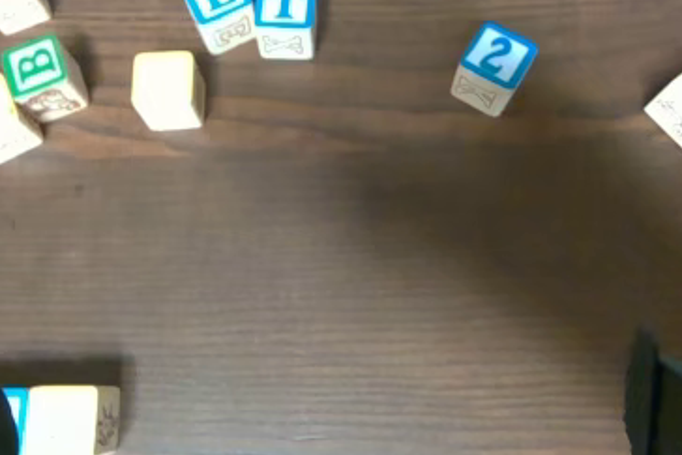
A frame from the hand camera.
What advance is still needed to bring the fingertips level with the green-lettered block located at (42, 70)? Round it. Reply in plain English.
The axial distance from the jaws to the green-lettered block located at (42, 70) is 23 cm.
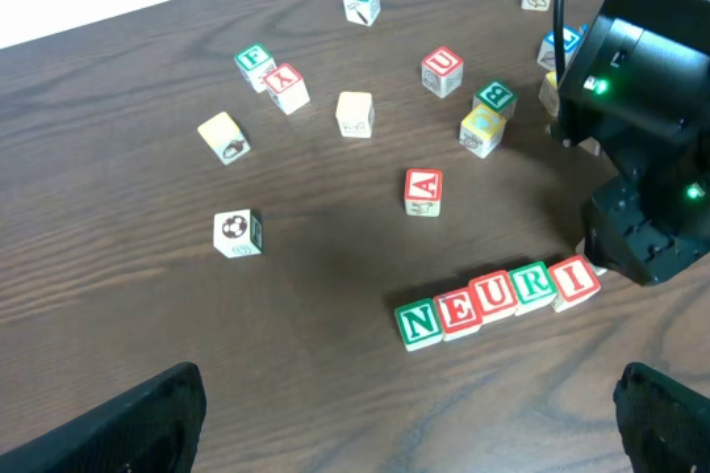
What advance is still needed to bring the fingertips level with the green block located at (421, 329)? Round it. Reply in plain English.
The axial distance from the jaws to the green block located at (421, 329) is 18 cm.
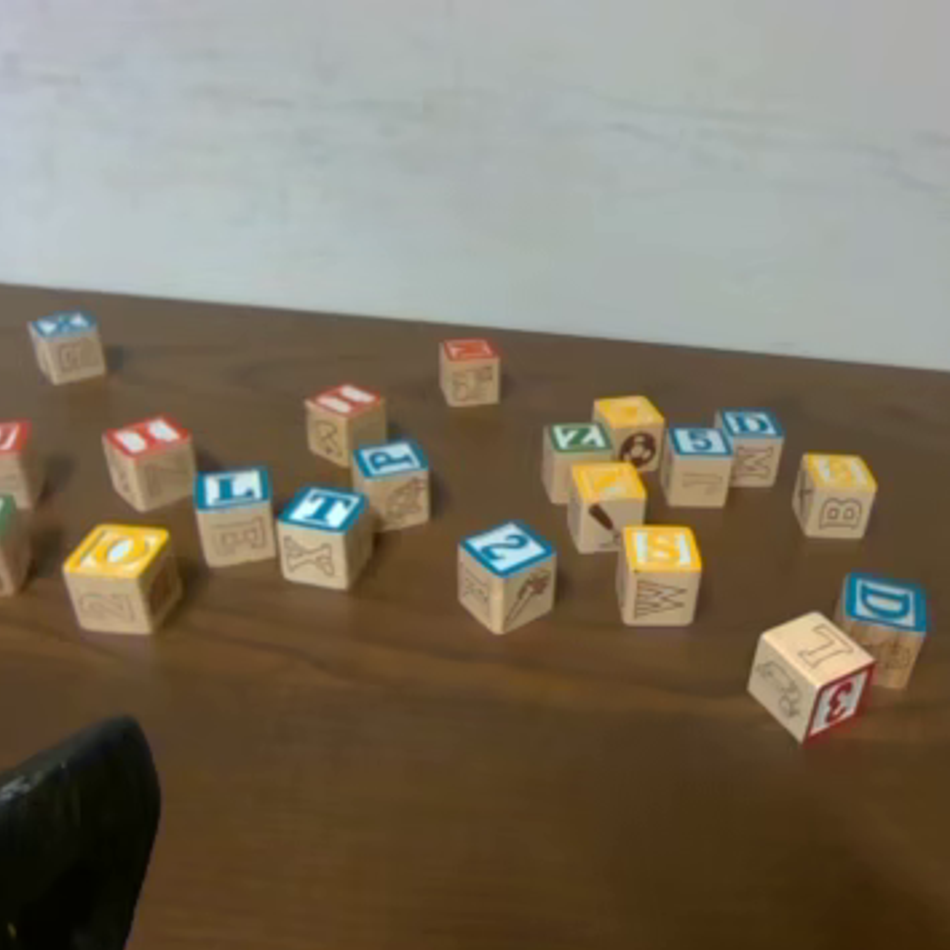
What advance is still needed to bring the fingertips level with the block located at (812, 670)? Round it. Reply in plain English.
The axial distance from the jaws to the block located at (812, 670) is 17 cm.
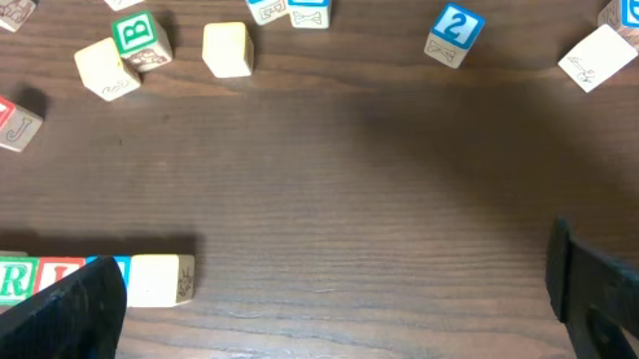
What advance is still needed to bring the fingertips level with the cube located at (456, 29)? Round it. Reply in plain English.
The axial distance from the jaws to the cube located at (456, 29) is 23 cm.
